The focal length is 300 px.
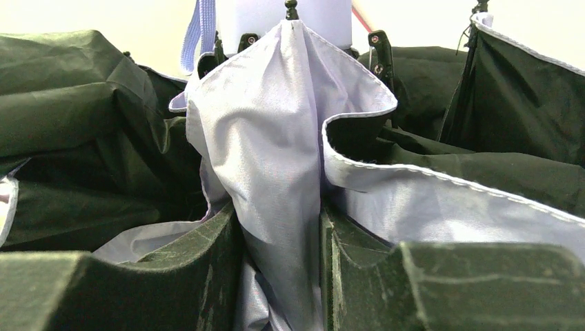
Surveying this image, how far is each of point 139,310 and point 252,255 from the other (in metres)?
0.07

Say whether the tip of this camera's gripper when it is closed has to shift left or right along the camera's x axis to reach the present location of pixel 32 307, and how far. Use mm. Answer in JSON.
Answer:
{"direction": "left", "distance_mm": 21}

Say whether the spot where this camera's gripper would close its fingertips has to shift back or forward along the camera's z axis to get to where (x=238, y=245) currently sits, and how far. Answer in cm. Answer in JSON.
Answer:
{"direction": "back", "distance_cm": 4.1}

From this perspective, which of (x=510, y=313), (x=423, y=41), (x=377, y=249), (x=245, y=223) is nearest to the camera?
(x=510, y=313)

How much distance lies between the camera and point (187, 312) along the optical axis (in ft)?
0.20

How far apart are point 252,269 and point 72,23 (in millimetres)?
760

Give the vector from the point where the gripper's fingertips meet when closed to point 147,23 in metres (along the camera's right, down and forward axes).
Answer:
(-0.342, -0.344, 0.536)

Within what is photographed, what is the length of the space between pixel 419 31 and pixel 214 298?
0.72 metres

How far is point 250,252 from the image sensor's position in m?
0.11

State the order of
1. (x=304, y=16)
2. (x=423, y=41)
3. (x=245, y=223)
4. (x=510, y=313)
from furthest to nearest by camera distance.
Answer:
(x=423, y=41) > (x=304, y=16) > (x=245, y=223) > (x=510, y=313)

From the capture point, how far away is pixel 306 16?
130 mm

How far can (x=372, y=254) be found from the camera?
0.07m

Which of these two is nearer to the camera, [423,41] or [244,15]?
[244,15]

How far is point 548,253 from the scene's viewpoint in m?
0.03

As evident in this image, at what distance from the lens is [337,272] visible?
0.08 metres

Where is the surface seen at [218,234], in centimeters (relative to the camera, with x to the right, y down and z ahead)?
(-2.4, 2.1, 8.9)

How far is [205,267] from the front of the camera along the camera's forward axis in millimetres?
71

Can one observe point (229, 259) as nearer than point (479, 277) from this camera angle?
No

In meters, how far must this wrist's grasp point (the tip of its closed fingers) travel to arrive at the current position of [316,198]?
0.04

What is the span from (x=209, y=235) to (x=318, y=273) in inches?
1.98

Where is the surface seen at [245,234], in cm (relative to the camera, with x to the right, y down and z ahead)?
(-2.0, 2.7, 11.3)

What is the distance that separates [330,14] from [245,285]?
114mm

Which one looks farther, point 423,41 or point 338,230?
point 423,41

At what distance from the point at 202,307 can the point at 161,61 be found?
0.80m

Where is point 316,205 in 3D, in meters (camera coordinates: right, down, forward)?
(0.007, 0.016, 0.114)

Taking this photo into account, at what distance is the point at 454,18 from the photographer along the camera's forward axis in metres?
0.56

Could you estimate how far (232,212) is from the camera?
0.11m
